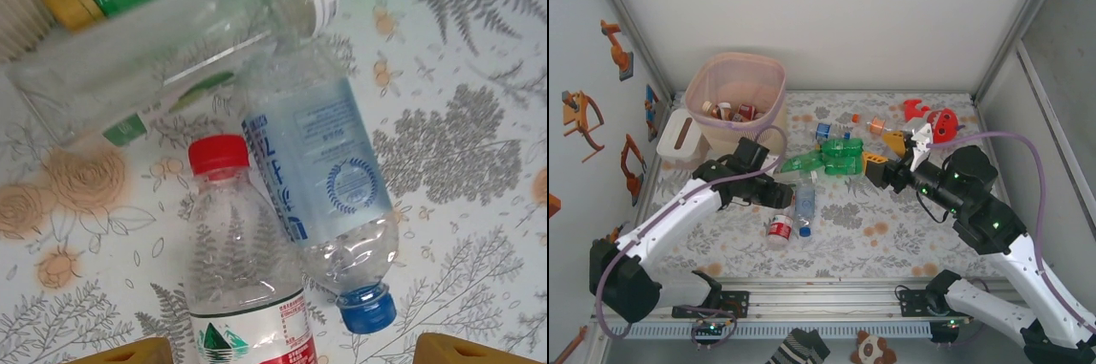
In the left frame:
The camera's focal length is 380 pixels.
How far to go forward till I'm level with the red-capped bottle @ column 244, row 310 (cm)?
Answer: 6.9
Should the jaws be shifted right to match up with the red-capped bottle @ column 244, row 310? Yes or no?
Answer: No
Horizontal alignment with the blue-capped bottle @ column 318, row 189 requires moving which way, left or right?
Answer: right
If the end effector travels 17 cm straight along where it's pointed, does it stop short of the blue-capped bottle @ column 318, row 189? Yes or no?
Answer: No
